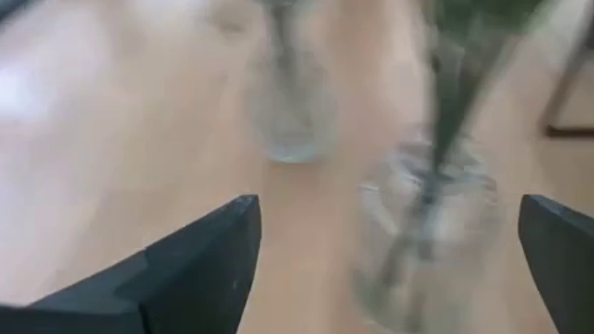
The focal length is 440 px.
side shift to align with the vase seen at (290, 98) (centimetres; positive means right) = -5.1
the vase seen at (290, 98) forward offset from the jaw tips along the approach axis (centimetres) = 16.3
